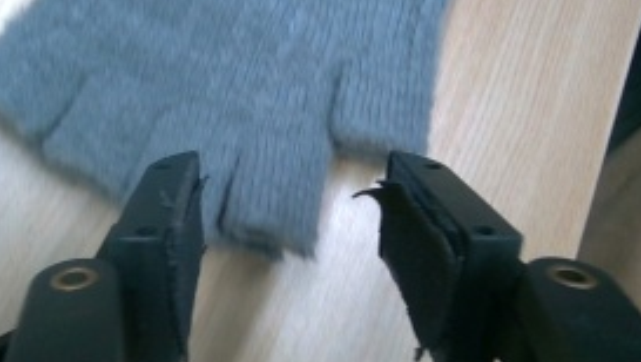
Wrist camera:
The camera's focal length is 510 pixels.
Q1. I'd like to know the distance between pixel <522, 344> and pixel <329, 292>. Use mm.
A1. I'd say 75 mm.

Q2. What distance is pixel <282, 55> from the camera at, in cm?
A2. 15.7 cm.

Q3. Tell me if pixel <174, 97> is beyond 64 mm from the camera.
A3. yes

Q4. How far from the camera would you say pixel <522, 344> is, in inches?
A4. It's 3.0 in away.

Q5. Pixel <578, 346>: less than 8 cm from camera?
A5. yes

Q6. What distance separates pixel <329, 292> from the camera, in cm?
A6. Pixel <329, 292> sits about 14.6 cm away.

